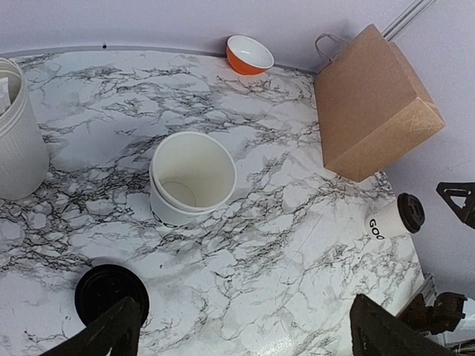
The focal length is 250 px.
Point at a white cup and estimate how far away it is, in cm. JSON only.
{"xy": [194, 177], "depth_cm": 32.2}
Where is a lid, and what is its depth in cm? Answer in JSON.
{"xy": [106, 283], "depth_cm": 25.8}
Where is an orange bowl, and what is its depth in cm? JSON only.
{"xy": [248, 48], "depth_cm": 54.6}
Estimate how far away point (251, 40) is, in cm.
54.1
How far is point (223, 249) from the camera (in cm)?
35.6
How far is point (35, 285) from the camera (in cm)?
21.9
